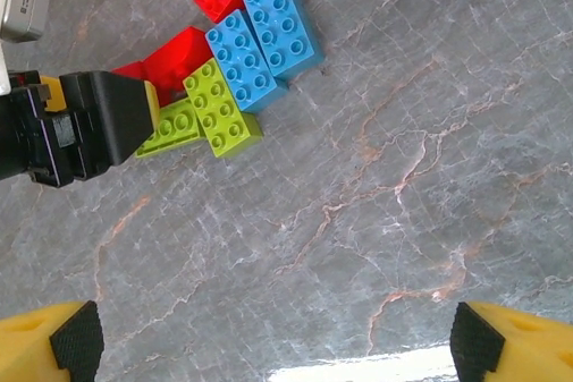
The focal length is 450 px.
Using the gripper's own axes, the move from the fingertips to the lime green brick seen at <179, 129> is 2.8 inches left, 2.2 inches down and 9.4 inches forward.
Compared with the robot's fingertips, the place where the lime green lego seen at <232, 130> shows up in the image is higher.
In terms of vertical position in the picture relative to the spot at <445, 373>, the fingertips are further up.
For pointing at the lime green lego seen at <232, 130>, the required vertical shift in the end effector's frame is down.
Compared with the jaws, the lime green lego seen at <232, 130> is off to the left.
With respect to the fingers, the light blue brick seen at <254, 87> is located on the left.
